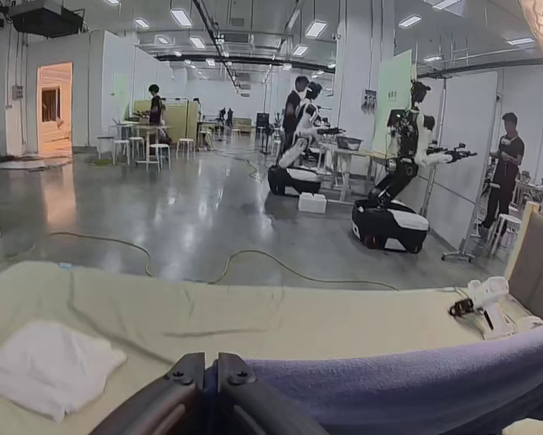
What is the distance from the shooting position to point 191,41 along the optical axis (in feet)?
20.85

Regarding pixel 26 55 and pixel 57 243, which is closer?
pixel 57 243

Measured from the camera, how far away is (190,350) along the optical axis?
2.011ft

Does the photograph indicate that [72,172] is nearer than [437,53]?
Yes

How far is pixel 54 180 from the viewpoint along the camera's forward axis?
3.67 m

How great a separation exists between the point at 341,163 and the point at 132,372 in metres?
4.25

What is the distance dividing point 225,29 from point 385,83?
4.77 meters

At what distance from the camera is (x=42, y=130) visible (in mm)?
5393

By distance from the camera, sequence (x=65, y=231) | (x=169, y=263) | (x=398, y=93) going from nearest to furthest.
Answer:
(x=169, y=263) < (x=65, y=231) < (x=398, y=93)

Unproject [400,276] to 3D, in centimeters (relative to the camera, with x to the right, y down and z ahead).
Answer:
(100.2, 43.3, 217.6)

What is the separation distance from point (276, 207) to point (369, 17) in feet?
14.94

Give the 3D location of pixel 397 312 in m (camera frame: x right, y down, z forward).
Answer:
(0.403, 0.289, 0.876)

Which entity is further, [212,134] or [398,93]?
[212,134]

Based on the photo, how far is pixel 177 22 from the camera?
5956mm

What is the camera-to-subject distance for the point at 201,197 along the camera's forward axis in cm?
356.9

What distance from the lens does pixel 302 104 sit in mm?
3798

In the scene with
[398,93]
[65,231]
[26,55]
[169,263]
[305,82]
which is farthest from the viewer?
[26,55]

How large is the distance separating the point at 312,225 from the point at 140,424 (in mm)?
3021

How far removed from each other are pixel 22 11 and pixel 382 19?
23.116 feet

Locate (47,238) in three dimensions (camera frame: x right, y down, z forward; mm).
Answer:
(-1808, 156, 1989)

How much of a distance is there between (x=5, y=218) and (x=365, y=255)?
345.7 centimetres

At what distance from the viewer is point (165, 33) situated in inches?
241.40

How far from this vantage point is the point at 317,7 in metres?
5.69
